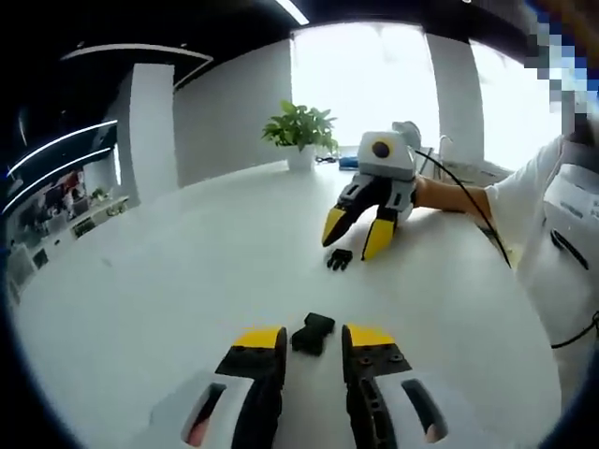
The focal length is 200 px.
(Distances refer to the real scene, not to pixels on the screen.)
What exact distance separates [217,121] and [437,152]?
3182 millimetres

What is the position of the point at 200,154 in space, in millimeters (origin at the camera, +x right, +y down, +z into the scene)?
(-1912, -1400, 2926)

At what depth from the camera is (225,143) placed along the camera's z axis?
2713mm

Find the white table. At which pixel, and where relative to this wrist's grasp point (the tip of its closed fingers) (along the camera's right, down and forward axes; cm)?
(169,281), offset (-15.8, 0.4, 5.9)

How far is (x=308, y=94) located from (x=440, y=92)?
5.415ft

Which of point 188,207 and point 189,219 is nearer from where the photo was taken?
point 189,219

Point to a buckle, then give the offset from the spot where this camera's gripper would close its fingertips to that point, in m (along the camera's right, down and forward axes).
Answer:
(312, 333), offset (0.005, 0.015, -0.005)

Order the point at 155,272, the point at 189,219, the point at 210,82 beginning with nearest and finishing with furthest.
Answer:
the point at 155,272
the point at 189,219
the point at 210,82

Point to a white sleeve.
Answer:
(529,187)

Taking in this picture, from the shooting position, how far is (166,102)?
1.925 metres

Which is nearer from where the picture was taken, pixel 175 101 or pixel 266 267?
pixel 266 267

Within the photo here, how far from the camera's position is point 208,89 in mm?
2366

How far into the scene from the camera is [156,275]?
0.191 m

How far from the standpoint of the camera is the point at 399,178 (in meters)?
0.244

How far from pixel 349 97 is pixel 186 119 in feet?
9.596

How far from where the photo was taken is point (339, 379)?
0.307 ft

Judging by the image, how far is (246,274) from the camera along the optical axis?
0.649 feet

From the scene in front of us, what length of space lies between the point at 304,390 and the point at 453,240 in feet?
0.885

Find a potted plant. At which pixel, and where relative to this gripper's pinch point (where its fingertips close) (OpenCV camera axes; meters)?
(301, 133), offset (-0.032, -0.539, 0.751)

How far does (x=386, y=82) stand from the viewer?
169.8 centimetres

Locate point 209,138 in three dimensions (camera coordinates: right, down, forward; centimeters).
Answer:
(-168.2, -160.4, 275.9)
